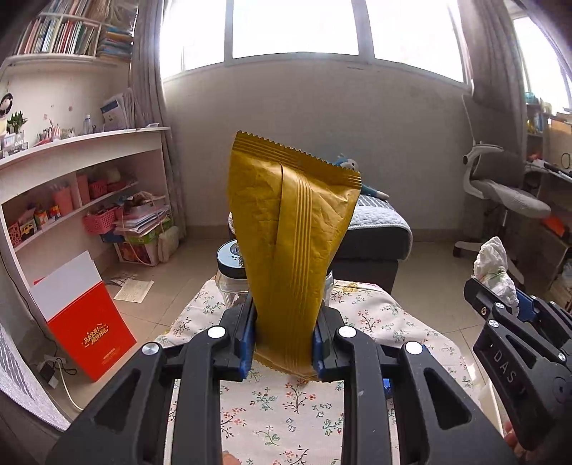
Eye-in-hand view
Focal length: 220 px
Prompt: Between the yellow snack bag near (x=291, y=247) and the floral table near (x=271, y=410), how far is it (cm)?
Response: Roughly 29.8 centimeters

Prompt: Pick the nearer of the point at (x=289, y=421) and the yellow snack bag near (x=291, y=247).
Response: The yellow snack bag near (x=291, y=247)

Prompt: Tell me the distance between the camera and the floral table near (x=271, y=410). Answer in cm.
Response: Roughly 24.8 centimeters

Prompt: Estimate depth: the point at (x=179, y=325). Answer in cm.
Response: Roughly 40.9 centimeters

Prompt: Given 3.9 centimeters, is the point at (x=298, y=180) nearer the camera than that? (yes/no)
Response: No

